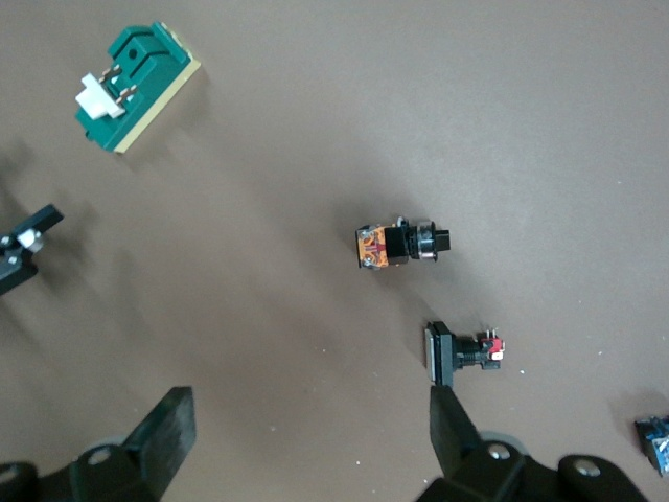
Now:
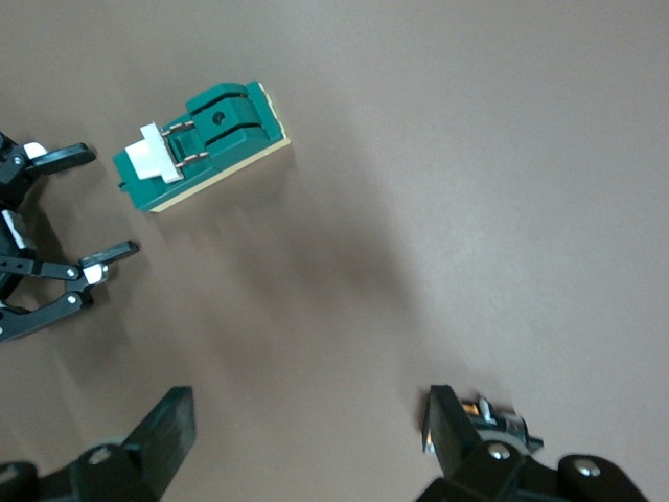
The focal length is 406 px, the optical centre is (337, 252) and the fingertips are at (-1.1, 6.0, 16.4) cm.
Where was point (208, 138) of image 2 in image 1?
[130, 71]
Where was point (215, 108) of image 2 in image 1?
[128, 47]
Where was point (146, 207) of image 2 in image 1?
[109, 146]
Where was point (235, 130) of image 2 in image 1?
[147, 59]
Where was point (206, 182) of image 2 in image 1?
[148, 114]
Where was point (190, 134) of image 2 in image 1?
[121, 76]
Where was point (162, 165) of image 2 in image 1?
[106, 104]
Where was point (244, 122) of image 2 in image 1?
[152, 52]
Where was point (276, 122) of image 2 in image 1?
[181, 49]
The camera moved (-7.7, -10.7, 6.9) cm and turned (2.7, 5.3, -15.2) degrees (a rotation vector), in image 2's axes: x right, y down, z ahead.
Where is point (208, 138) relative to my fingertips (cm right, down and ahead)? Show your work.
Match in image 1: (130, 71)
Lens distortion: small
Corrected for the turn = (130, 71) rotated by (-2.7, -5.3, 15.2) degrees = (141, 32)
Disparity in y = 32 - 138 = -106 px
Pixels from centre = 32 - 252 = -220 px
Depth = (focal length · move down - pixels from centre · move ahead) / disparity = (406 · (-10.7) - (-220) · 6.9) / (-106) = (-4344.2 - (-1518)) / (-106) = -2826.2 / (-106) = 26.7 cm
Right of the camera = (x - centre x) · depth / focal length = (208 - 337) · 26.7 / 406 = -8.5 cm
Down from the camera = (y - centre y) · depth / focal length = (138 - 252) · 26.7 / 406 = -7.5 cm
Offset = (right, down, depth) - fingertips = (-8.5, -7.5, 26.7) - (-1.1, 6.0, 16.4) = (-7.4, -13.5, 10.3) cm
Would the fingertips close on that exact spot? no
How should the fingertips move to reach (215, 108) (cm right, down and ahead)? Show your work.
Match in image 1: (128, 47)
Lens distortion: small
Corrected for the turn = (128, 47) rotated by (-2.7, -5.3, 15.2) degrees = (146, 8)
Disparity in y = 8 - 108 = -100 px
Pixels from centre = 8 - 252 = -244 px
Depth = (focal length · move down - pixels from centre · move ahead) / disparity = (406 · (-10.7) - (-244) · 6.9) / (-100) = (-4344.2 - (-1683.6)) / (-100) = -2660.6 / (-100) = 26.6 cm
Right of the camera = (x - centre x) · depth / focal length = (215 - 337) · 26.6 / 406 = -8.0 cm
Down from the camera = (y - centre y) · depth / focal length = (108 - 252) · 26.6 / 406 = -9.4 cm
Offset = (right, down, depth) - fingertips = (-8.0, -9.4, 26.6) - (-1.1, 6.0, 16.4) = (-6.9, -15.4, 10.2) cm
Would the fingertips close on that exact spot? no
